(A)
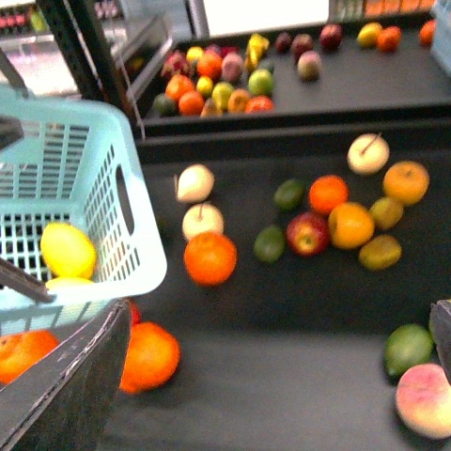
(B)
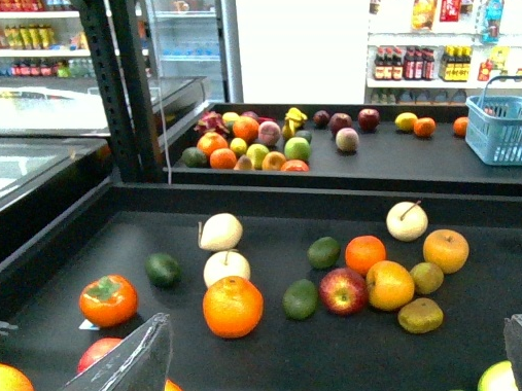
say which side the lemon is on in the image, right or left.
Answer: right
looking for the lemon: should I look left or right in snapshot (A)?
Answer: left
